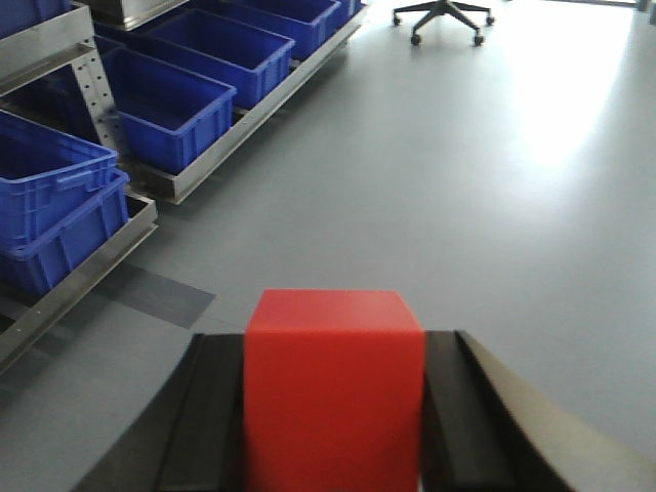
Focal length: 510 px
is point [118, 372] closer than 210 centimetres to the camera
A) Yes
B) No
A
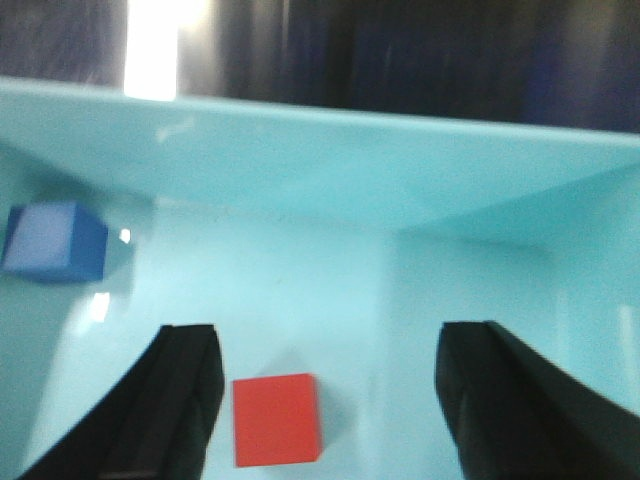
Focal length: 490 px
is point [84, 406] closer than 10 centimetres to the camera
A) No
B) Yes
A
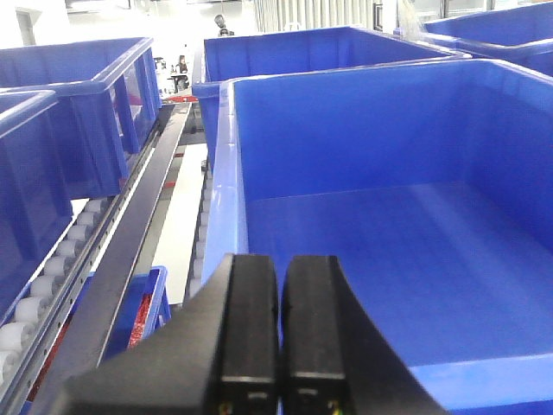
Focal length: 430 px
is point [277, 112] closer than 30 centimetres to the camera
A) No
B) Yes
A
